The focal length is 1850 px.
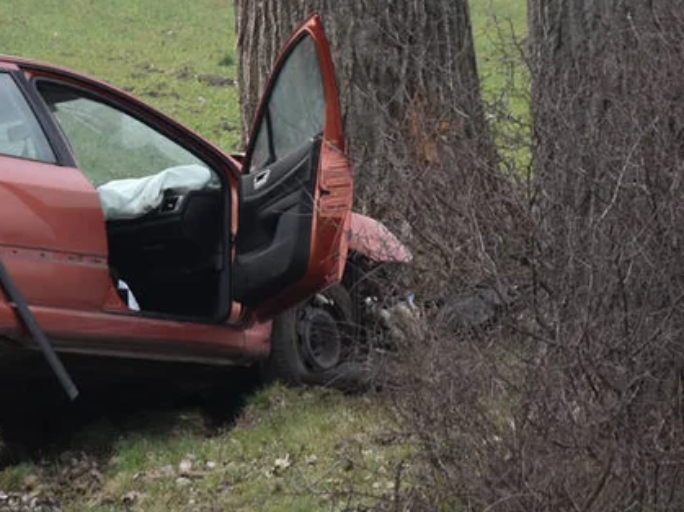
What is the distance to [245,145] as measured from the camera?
30.9 ft

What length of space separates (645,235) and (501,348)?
59cm

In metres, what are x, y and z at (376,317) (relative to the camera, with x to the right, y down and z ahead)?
(0.14, 0.25, 7.58)

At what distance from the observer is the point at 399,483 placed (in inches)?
255

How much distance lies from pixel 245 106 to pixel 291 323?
1.98m

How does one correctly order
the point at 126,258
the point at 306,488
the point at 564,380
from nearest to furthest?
the point at 564,380, the point at 306,488, the point at 126,258

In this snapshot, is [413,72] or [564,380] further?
[413,72]

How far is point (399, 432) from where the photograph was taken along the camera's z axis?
21.4 ft

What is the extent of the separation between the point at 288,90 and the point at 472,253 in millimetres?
2876

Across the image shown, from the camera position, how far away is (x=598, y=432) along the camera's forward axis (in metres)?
5.61

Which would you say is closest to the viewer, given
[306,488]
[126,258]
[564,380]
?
[564,380]

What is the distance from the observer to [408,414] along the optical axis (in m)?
6.23

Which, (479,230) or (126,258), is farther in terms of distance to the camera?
(126,258)

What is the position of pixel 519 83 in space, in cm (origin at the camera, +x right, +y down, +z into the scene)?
(65, -63, 680)

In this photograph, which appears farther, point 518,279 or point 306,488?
point 306,488

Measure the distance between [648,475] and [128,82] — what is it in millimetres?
15925

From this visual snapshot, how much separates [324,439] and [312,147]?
1295 millimetres

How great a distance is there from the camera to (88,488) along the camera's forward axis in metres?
8.06

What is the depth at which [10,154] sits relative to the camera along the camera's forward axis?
8.10 m

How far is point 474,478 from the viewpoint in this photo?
19.3 feet

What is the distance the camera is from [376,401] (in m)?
7.28

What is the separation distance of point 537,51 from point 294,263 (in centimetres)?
177

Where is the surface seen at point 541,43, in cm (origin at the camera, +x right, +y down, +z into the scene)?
(78, -84, 735)
